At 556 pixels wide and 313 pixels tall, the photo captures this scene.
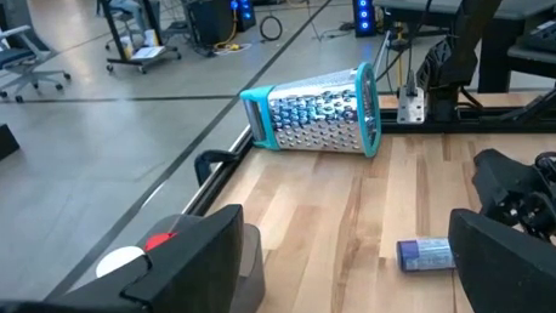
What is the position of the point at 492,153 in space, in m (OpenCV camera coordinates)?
(0.251, -0.004, 0.439)

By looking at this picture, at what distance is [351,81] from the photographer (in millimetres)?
612

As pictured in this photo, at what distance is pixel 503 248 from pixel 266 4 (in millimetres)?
6122

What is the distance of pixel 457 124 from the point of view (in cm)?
70.0

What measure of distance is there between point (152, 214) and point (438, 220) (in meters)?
1.843

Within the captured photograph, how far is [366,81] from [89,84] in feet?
13.812

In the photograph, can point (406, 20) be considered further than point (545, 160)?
Yes

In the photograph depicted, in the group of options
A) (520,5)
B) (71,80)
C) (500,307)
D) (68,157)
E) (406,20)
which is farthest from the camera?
(71,80)

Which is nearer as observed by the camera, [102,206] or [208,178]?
[208,178]

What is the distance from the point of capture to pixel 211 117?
10.063ft

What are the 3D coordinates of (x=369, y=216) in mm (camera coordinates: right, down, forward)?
(132, 86, 554)

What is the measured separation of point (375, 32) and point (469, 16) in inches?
162.21

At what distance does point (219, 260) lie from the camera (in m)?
0.088

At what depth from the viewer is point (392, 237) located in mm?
510

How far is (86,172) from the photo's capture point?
2642 mm

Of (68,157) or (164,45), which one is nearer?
(68,157)

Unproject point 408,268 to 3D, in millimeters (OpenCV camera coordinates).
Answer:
(152, 131, 446)

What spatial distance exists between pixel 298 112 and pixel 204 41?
4.229m

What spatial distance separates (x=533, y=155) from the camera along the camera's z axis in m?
0.604

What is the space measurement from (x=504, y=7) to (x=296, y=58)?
3169 mm

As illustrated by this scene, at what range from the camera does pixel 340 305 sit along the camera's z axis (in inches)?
17.20

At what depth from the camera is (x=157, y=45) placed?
4.488 metres

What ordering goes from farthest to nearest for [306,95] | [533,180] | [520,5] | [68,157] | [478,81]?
[68,157]
[478,81]
[520,5]
[306,95]
[533,180]
